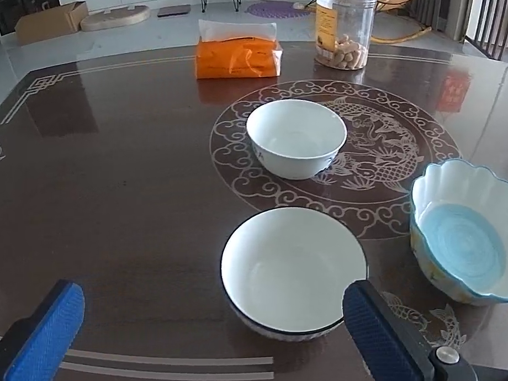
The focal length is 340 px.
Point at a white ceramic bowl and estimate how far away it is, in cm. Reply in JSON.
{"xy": [296, 137], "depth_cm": 40.3}
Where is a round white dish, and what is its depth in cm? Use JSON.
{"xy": [475, 232], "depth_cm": 29.3}
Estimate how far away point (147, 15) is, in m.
2.478
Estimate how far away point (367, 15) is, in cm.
50.4
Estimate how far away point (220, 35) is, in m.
0.545
